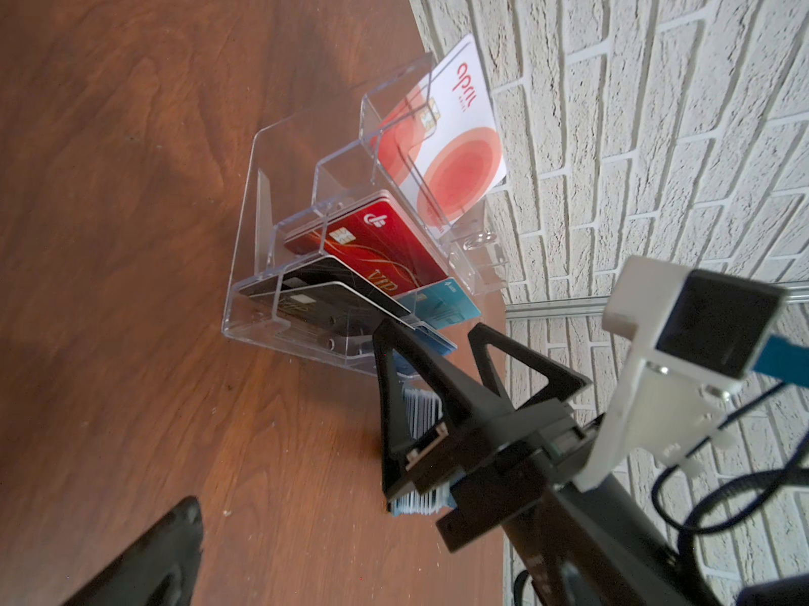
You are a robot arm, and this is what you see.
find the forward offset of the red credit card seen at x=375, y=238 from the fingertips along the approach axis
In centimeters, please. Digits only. 9.9
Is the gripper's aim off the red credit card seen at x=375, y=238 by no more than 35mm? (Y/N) N.
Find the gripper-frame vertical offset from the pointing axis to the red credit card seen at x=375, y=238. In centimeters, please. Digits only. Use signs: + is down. -4.5
